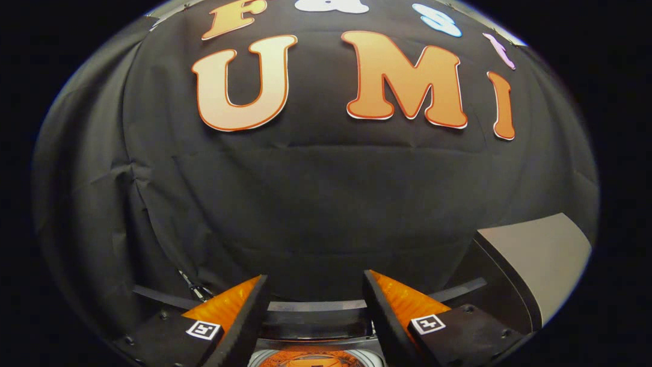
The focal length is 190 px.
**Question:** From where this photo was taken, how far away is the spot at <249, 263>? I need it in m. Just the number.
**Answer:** 0.640

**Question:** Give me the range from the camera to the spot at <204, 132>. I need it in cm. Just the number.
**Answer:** 47.7

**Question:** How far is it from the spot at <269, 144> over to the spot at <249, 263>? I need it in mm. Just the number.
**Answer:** 511

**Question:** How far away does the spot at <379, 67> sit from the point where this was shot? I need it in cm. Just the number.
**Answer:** 40.4

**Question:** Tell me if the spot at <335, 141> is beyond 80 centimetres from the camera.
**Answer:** No

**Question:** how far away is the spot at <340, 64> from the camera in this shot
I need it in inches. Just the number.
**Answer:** 16.1

